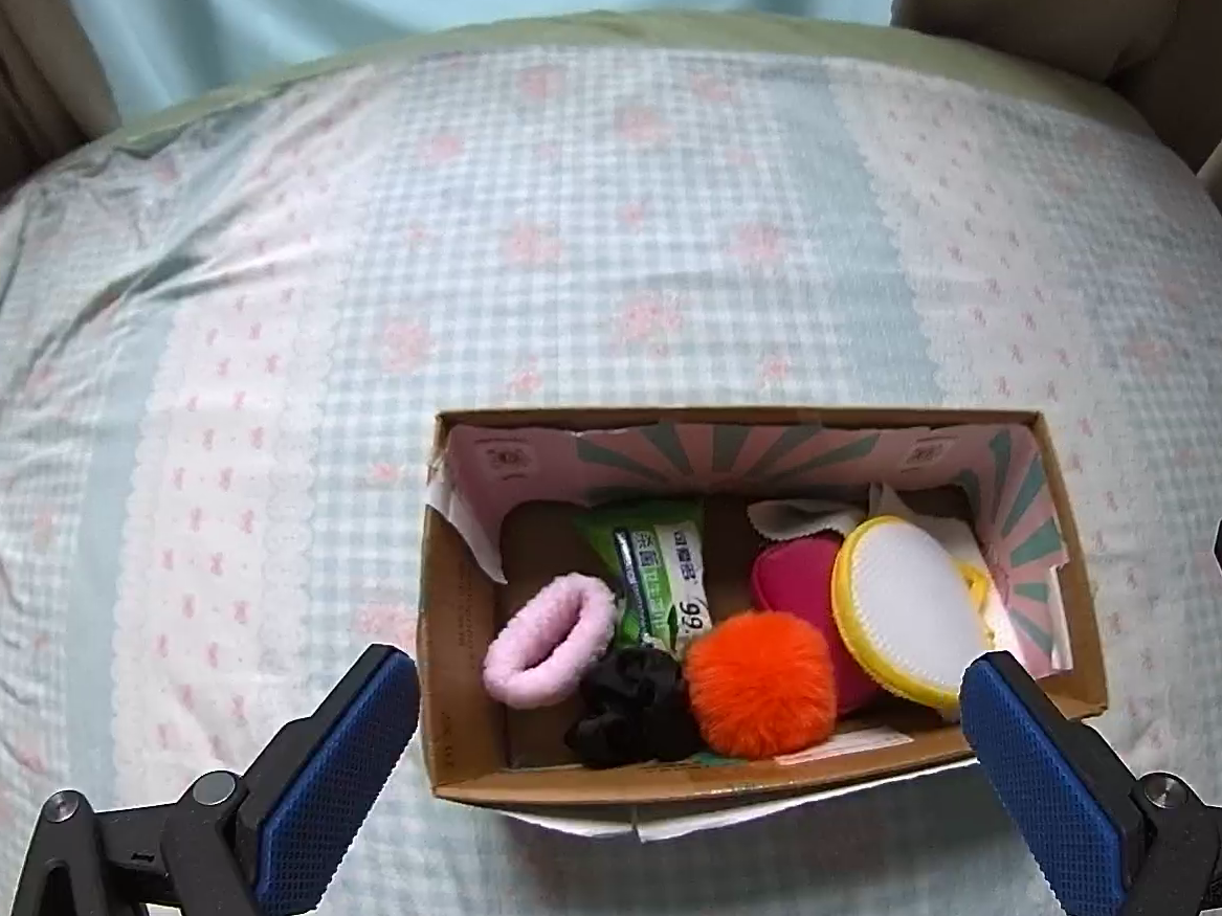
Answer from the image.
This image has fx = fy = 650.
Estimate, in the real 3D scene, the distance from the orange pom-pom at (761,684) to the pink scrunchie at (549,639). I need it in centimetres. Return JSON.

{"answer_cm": 10.5}

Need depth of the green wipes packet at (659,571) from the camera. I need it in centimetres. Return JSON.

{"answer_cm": 32.3}

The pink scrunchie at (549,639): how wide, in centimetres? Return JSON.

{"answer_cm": 4.5}

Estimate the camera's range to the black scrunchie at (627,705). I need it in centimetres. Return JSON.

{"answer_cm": 28.4}

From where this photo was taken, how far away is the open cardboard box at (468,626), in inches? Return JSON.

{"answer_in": 11.5}

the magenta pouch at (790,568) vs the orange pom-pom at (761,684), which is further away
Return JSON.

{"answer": "magenta pouch"}

